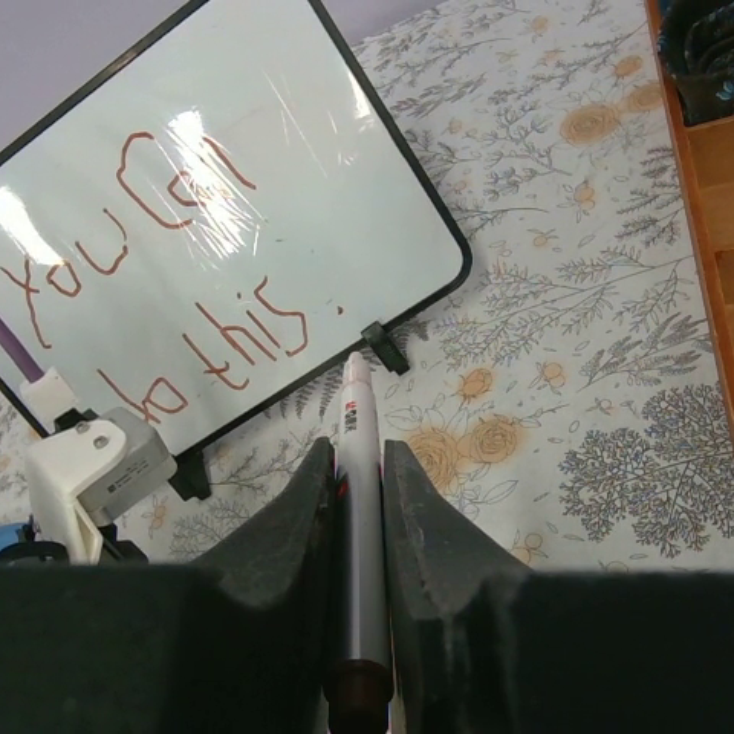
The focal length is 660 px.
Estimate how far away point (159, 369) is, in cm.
41.7
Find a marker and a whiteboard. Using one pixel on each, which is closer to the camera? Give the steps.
Marker: pixel (358, 676), depth ≈ 8.5 cm
Whiteboard: pixel (205, 222), depth ≈ 38.7 cm
Depths: 8.5 < 38.7
Closer: marker
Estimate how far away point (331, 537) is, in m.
0.107
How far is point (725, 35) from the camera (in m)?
0.363
